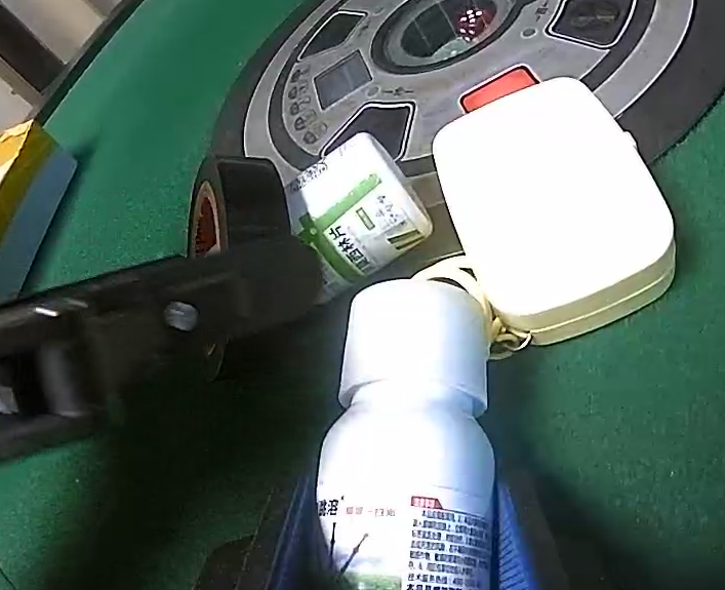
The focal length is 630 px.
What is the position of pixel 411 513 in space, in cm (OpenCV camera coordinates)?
(0.8, 3.6, 10.0)

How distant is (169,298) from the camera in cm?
11.5

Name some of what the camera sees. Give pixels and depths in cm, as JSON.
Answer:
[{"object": "white bottle", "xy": [405, 519], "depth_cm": 9.9}, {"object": "cream flat case", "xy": [552, 211], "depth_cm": 13.2}, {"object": "green label", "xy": [363, 211], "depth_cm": 15.2}, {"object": "tape roll", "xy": [236, 197], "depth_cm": 15.3}]

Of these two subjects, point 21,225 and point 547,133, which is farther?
point 21,225

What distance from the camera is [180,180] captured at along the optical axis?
27.6 centimetres

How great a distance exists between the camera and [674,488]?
0.357 ft

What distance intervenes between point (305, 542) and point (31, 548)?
6.31 inches

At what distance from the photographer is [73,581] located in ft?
0.59

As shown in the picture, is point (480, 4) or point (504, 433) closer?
point (504, 433)

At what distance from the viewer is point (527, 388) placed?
13.8 cm

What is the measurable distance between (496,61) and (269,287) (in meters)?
0.12

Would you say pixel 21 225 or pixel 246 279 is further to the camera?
pixel 21 225

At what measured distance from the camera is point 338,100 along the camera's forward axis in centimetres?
23.9

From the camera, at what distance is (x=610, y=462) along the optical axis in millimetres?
119

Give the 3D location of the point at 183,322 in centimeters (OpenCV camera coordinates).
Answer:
(-3.5, 0.5, 11.8)

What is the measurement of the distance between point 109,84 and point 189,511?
37.2cm

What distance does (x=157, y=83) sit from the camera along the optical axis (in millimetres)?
368

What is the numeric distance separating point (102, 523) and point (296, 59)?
0.22 m
